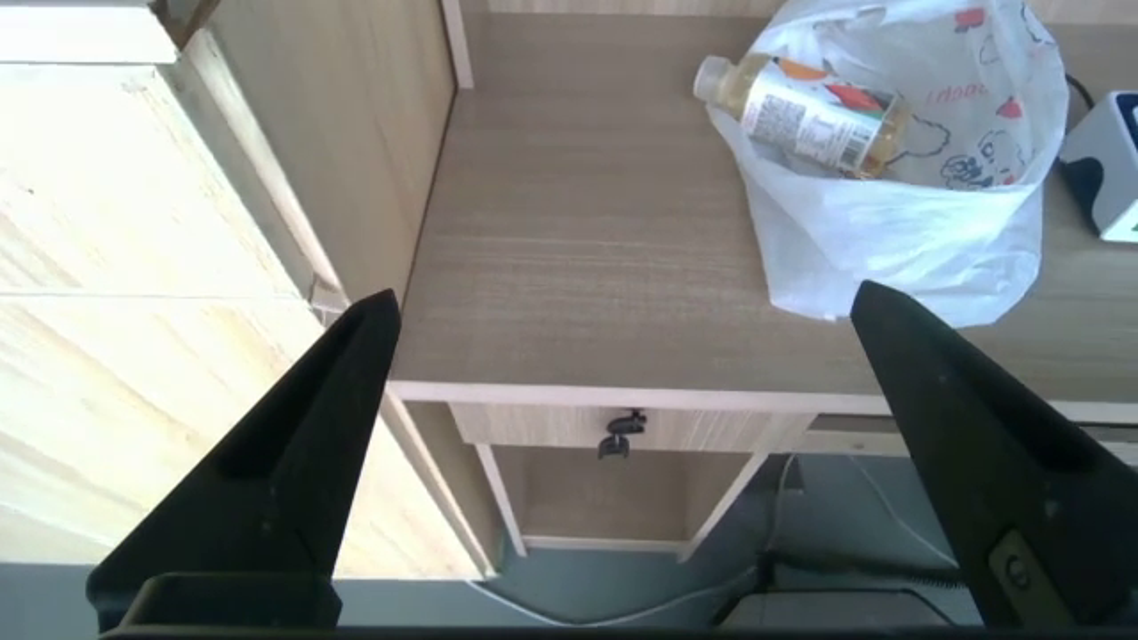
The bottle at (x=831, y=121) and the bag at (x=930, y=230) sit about 17 centimeters from each other.
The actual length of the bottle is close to 17 centimeters.
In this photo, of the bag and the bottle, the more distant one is the bottle.
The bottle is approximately 7 centimeters in width.
